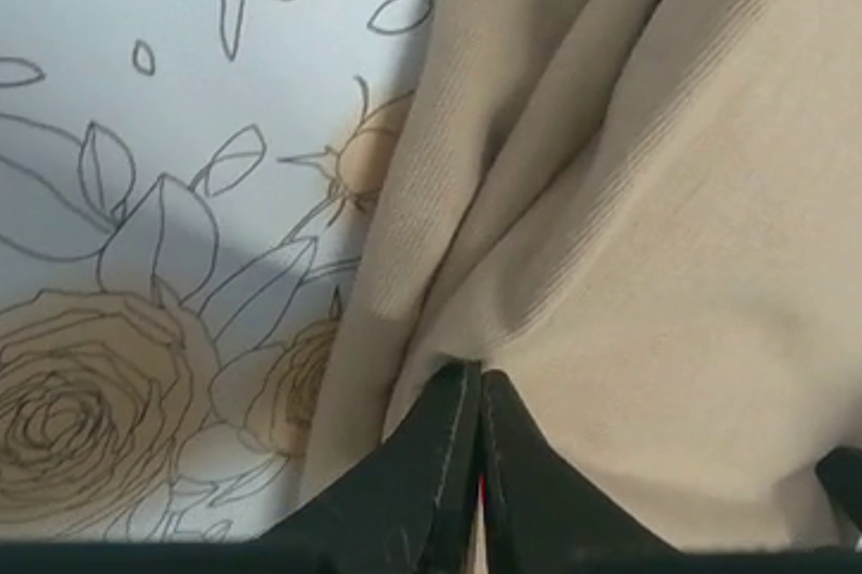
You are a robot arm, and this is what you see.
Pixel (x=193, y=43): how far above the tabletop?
0.0 centimetres
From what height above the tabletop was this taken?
10.0 centimetres
